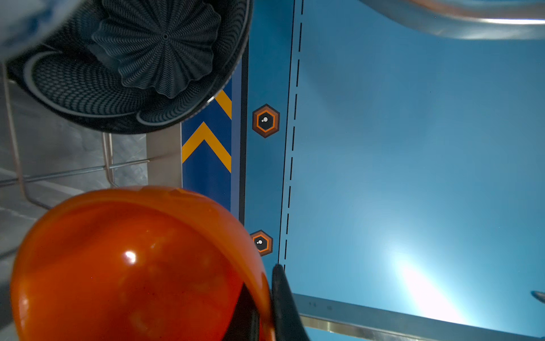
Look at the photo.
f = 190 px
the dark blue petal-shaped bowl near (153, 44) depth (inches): 4.8
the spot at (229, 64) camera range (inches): 3.6
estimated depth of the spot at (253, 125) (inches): 12.0
